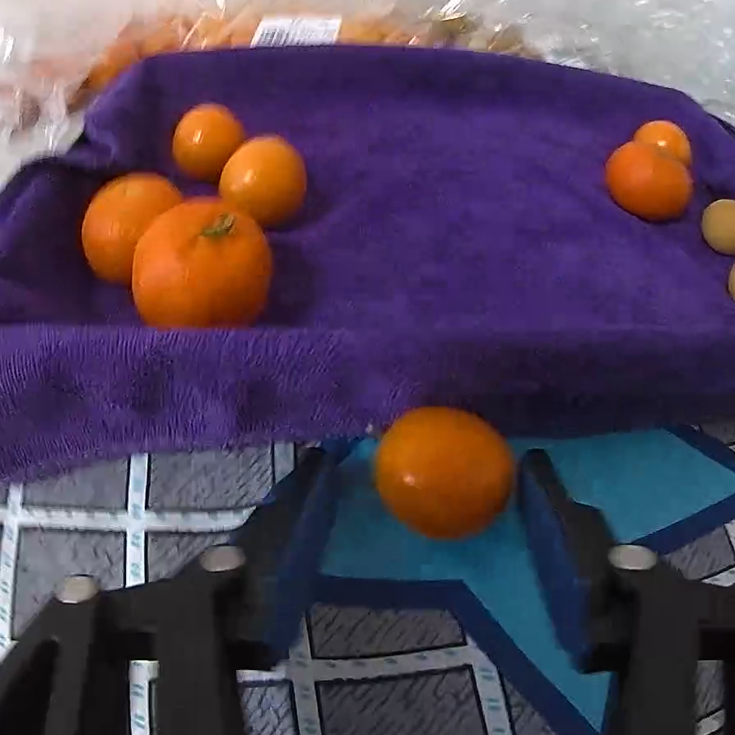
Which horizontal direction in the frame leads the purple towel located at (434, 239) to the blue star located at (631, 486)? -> right
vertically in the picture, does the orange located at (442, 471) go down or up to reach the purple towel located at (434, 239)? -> up
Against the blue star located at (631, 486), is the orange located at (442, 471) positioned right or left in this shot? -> left
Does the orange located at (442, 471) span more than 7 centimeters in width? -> no
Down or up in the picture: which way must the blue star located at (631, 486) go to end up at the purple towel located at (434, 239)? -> up
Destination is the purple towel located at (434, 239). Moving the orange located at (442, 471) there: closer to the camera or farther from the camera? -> farther
